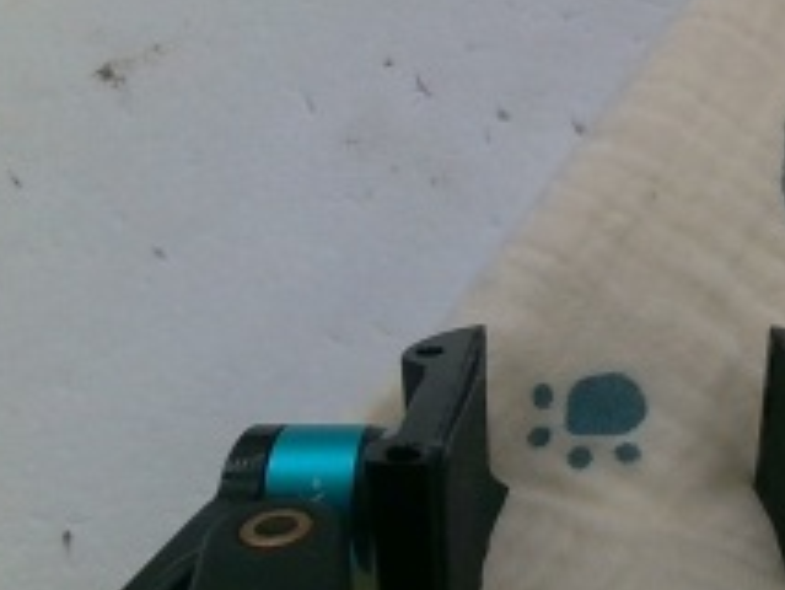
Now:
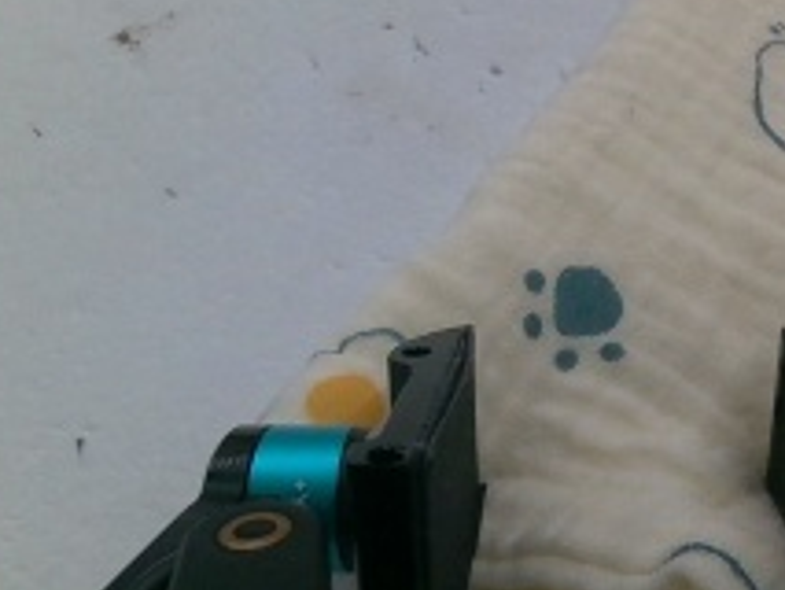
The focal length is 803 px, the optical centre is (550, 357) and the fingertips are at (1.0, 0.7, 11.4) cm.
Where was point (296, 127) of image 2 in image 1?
[291, 179]
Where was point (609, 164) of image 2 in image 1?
[631, 258]
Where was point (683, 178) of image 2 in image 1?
[710, 267]
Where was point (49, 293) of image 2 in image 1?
[32, 367]
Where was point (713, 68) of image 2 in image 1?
[739, 141]
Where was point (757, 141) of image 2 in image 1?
out of view
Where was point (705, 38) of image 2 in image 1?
[731, 106]
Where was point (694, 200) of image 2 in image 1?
[722, 293]
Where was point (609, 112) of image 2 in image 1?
[630, 196]
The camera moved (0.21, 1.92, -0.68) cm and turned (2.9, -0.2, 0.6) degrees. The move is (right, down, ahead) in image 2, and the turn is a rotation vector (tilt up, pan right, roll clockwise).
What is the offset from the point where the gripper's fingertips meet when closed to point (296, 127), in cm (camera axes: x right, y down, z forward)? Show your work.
In image 1: (291, 179)
Lens distortion: small
Without the rotation = (291, 179) rotated by (-2.9, 0.2, -0.6) degrees = (295, 224)
Parallax in y = 224 − 127 = 97 px
Pixels from centre = 224 − 357 = -133 px
Depth = (focal length × move down − pixels from centre × move ahead) ÷ parallax = (803 × 1.92 − (-133) × (-0.68)) ÷ 97 = (1541.76 − 90.44) ÷ 97 = 1451.32 ÷ 97 = 15.0 cm
Right of the camera = (x − centre x) × depth ÷ focal length = (296 − 550) × 15.0 ÷ 803 = -4.7 cm
Down from the camera = (y − centre y) × depth ÷ focal length = (127 − 357) × 15.0 ÷ 803 = -4.3 cm
Offset = (right, down, depth) − fingertips = (-4.7, -4.3, 15.0) − (1.0, 0.7, 11.4) = (-5.7, -5.0, 3.6) cm
Is that point where the fingertips would close? no
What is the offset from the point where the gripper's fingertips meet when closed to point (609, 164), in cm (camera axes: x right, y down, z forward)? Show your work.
In image 1: (631, 258)
Lens distortion: small
Without the rotation = (631, 258) rotated by (-2.9, 0.2, -0.6) degrees = (633, 298)
Parallax in y = 298 − 164 = 134 px
Pixels from centre = 298 − 357 = -59 px
Depth = (focal length × move down − pixels from centre × move ahead) ÷ parallax = (803 × 1.92 − (-59) × (-0.68)) ÷ 134 = (1541.76 − 40.12) ÷ 134 = 1501.64 ÷ 134 = 11.2 cm
Right of the camera = (x − centre x) × depth ÷ focal length = (609 − 550) × 11.2 ÷ 803 = 0.8 cm
Down from the camera = (y − centre y) × depth ÷ focal length = (164 − 357) × 11.2 ÷ 803 = -2.7 cm
Offset = (right, down, depth) − fingertips = (0.8, -2.7, 11.2) − (1.0, 0.7, 11.4) = (-0.2, -3.4, -0.2) cm
Is that point where the fingertips would close? no
